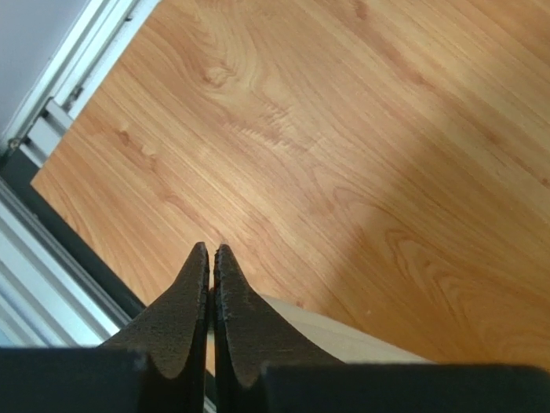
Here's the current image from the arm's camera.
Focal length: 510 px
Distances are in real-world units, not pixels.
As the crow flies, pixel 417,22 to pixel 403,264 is 0.15 meters.
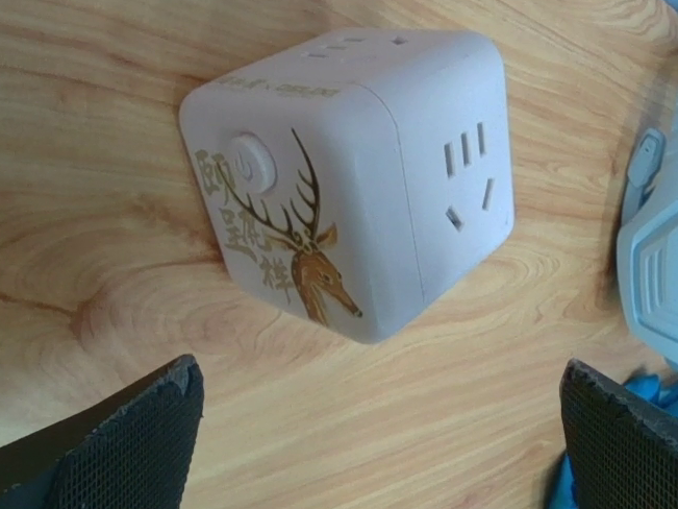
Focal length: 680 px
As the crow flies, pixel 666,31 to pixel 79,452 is 0.37 meters.
